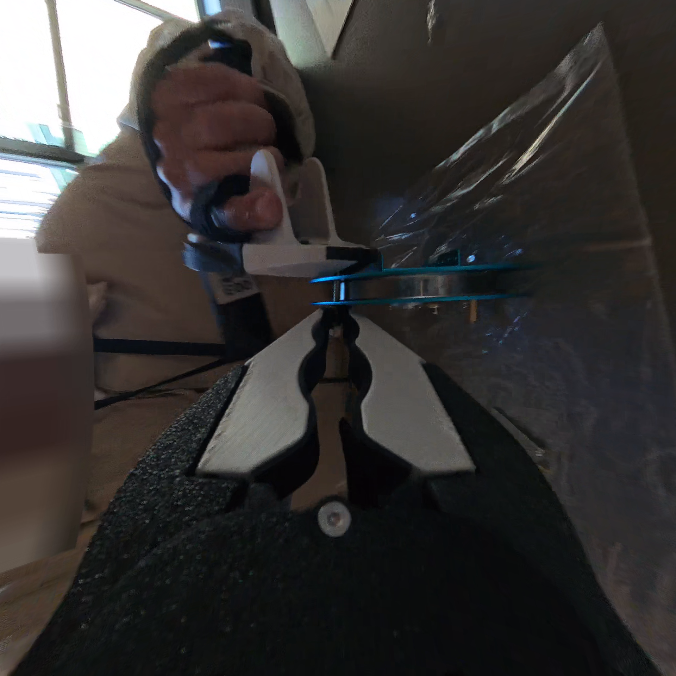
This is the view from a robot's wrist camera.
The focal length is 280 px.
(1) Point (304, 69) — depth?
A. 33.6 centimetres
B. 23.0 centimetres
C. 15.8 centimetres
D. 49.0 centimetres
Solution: A. 33.6 centimetres
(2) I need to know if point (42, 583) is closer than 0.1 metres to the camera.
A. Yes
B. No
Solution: B. No
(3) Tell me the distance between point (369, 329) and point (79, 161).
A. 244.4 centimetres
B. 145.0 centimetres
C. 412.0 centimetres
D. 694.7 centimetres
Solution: A. 244.4 centimetres
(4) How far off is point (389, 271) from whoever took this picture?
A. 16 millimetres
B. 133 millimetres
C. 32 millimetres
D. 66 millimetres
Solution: B. 133 millimetres
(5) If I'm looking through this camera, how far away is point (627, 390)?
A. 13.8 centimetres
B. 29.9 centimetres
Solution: A. 13.8 centimetres
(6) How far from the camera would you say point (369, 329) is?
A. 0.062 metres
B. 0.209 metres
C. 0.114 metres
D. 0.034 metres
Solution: C. 0.114 metres
